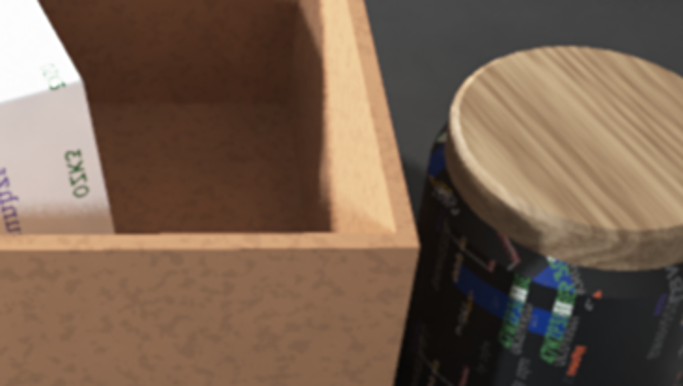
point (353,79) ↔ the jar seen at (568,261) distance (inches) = 3.2
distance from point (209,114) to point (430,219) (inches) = 6.6
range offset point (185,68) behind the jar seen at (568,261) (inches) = 6.5
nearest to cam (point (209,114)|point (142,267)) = point (142,267)
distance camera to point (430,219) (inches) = 16.5
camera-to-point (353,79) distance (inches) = 16.4
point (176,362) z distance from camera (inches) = 14.7
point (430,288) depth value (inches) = 16.8
